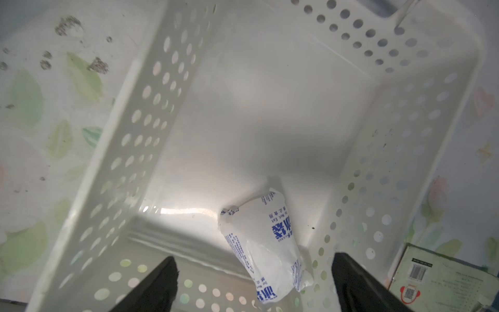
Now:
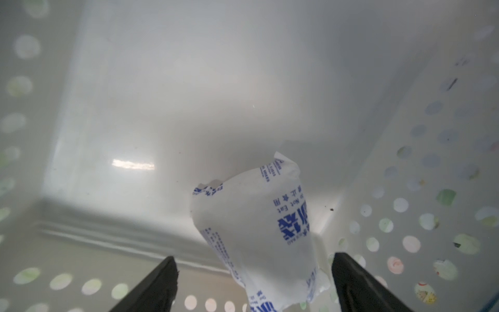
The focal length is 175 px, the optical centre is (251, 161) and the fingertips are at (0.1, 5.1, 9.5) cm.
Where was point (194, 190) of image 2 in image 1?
[221, 212]
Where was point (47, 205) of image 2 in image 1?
[137, 220]
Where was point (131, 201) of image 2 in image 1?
[184, 220]
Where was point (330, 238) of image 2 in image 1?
[313, 249]
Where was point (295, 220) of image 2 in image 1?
[282, 227]
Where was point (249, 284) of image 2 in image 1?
[256, 271]
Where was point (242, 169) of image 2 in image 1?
[250, 199]
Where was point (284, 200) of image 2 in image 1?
[275, 215]
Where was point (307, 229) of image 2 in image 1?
[290, 233]
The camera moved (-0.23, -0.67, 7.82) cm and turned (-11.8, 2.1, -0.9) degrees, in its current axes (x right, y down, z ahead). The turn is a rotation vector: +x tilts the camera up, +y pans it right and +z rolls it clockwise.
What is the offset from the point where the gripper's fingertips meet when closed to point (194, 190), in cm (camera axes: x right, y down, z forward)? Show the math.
Same point in image 1: (221, 212)
Lens distortion: small
Without the rotation = (221, 212) rotated by (11.8, -2.1, 0.9) degrees = (215, 174)
Shift in x = 215 - 194 = 21 px
Pixels from centre = 215 - 251 = -36 px
Depth = (focal length · move right - pixels from centre · move ahead) / shift = (175 · (-0.23) - (-36) · 7.82) / 21 = (-40.25 - (-281.52)) / 21 = 241.27 / 21 = 11.5 cm
Right of the camera = (x - centre x) · depth / focal length = (194 - 251) · 11.5 / 175 = -3.7 cm
Down from the camera = (y - centre y) · depth / focal length = (190 - 161) · 11.5 / 175 = 1.9 cm
From the fingertips = (right, down, depth) - fingertips = (-3.7, 1.9, 11.5) - (0.1, 5.1, 9.5) = (-3.8, -3.2, 2.0) cm
Between the fingers? no
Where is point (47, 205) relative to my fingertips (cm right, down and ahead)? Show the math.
Same point in image 1: (137, 220)
Lens distortion: small
Without the rotation = (137, 220) rotated by (11.8, -2.1, 0.9) degrees = (133, 181)
Shift in x = 133 - 47 = 86 px
Pixels from centre = 133 - 251 = -118 px
Depth = (focal length · move right - pixels from centre · move ahead) / shift = (175 · (-0.23) - (-118) · 7.82) / 86 = (-40.25 - (-922.76)) / 86 = 882.51 / 86 = 10.3 cm
Right of the camera ≈ -12.0 cm
Down from the camera ≈ 2.4 cm
From the fingertips = (right, down, depth) - fingertips = (-12.0, 2.4, 10.3) - (0.1, 5.1, 9.5) = (-12.1, -2.7, 0.8) cm
Between the fingers? no
